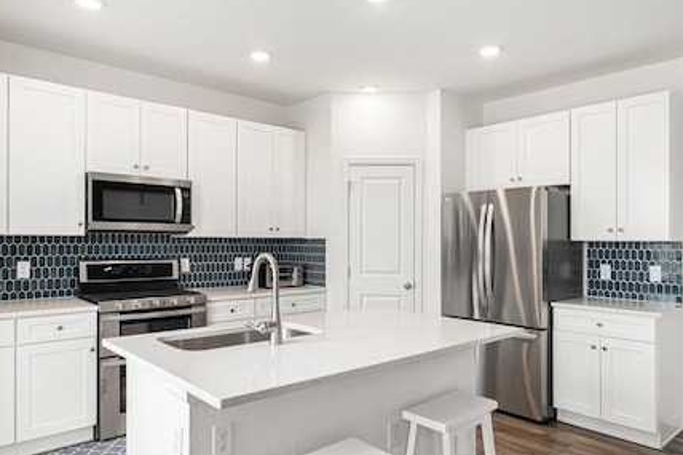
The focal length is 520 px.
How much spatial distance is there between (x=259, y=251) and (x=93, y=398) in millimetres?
2068

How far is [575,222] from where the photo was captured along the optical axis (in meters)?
4.06

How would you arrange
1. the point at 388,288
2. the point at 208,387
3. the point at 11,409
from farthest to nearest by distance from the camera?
the point at 388,288
the point at 11,409
the point at 208,387

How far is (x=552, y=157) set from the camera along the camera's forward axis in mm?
4186

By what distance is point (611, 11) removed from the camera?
297 centimetres

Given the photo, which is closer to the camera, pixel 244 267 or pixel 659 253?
pixel 659 253

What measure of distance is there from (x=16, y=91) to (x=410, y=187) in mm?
3091

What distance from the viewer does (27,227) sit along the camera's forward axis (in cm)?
337

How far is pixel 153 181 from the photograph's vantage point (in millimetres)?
3887

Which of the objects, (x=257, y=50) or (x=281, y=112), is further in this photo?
(x=281, y=112)

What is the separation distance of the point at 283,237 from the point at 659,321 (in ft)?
10.1

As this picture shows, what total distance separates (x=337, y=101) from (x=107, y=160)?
6.69 feet

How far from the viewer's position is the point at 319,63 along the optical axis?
12.8ft

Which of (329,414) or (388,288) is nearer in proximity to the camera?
(329,414)

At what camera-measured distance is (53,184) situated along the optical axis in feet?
11.4

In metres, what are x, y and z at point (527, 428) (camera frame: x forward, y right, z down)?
(3.77, 1.37, 1.48)

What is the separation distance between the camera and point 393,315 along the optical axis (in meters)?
3.08

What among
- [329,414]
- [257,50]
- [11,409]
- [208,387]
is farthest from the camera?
[257,50]

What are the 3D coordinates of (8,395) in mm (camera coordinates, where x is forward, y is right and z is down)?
(3052, -1968, 992)

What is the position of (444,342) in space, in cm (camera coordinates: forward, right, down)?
(233, 47, 52)

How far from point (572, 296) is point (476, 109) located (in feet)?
6.46

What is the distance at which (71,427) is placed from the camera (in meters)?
3.28

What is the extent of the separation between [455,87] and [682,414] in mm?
3066
